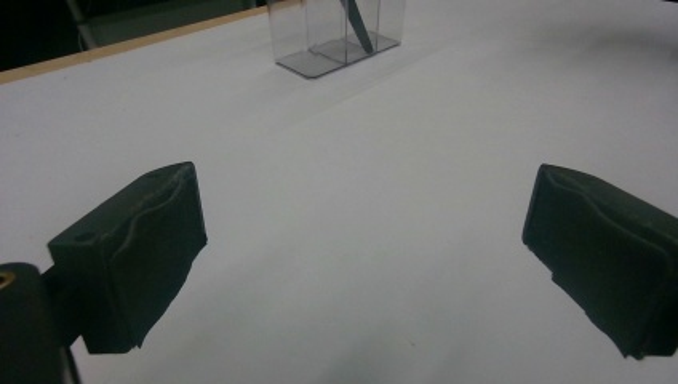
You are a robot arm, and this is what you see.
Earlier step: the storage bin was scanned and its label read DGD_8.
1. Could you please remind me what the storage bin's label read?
The storage bin's label read DGD_8.
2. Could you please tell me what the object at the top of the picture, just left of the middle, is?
A clear plastic container
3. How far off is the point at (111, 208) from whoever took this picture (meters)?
Around 0.068 m.
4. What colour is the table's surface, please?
White or light grey
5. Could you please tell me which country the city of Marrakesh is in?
Morocco
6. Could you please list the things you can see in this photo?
I can see two dark gripper fingers, a white tabletop with a wooden edge, and a clear container with a dark strip-like item in it.
